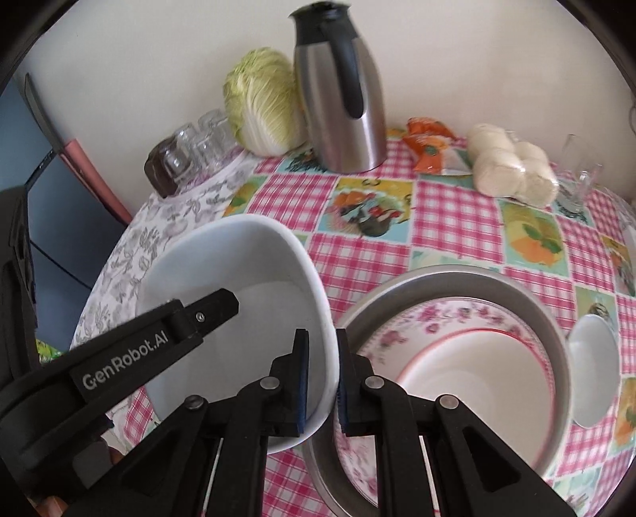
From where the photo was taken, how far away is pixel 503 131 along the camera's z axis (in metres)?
0.251

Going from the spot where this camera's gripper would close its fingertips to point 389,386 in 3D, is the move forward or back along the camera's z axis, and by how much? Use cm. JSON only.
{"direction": "back", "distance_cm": 5.5}

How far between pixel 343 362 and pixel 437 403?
4.0 cm

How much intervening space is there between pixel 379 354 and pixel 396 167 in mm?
299

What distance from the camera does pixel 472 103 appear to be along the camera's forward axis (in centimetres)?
31.8

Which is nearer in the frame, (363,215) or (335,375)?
(335,375)

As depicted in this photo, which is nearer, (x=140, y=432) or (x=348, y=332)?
(x=348, y=332)

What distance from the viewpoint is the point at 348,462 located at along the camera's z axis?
0.132 m

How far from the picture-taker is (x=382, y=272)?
0.860 feet

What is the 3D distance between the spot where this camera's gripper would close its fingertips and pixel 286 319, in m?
0.025

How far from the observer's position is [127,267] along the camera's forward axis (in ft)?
1.280

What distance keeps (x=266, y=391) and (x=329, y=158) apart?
1.178 feet

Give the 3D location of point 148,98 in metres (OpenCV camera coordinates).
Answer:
(-0.525, -0.547, 0.469)

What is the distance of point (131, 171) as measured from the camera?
32.11 inches

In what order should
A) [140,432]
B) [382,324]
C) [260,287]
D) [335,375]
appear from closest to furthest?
[335,375] < [260,287] < [382,324] < [140,432]

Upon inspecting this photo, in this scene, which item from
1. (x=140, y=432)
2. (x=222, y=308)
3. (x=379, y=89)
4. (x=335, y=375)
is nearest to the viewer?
(x=335, y=375)

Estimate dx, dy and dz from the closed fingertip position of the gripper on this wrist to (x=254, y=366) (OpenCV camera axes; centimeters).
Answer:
(-4.0, 2.1, 1.2)

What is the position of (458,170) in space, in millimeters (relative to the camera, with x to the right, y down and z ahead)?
(209, -152, 293)

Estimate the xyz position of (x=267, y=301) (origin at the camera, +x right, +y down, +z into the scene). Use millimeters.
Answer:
(-32, 18, 154)

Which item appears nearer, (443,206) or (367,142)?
(443,206)

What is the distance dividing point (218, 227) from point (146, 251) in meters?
0.398

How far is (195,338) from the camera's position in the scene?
75mm

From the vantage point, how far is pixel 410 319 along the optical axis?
0.180 meters

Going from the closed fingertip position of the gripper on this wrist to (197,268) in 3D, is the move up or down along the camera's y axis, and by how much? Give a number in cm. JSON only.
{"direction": "up", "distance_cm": 4.0}

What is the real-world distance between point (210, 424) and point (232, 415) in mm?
11

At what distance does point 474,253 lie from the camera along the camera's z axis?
9.70 inches

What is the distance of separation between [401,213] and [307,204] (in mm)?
132
